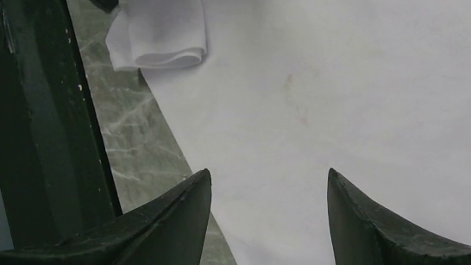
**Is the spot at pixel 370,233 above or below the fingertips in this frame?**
Below.

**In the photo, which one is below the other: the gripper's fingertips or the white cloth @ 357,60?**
The gripper's fingertips.

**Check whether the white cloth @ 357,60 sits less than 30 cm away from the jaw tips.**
Yes.

